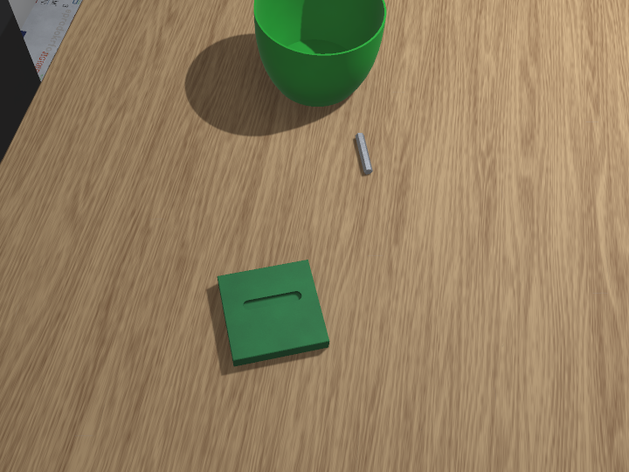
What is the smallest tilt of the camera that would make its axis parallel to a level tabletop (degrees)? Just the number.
58
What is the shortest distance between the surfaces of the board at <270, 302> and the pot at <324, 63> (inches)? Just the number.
6
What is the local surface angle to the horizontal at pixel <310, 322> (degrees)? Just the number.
0
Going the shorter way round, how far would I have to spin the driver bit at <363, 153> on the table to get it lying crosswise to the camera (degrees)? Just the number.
81
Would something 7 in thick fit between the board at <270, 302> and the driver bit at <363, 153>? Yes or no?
no
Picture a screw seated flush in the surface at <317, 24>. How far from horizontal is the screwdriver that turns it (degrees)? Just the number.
19
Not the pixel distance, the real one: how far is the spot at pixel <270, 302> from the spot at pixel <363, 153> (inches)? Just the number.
7
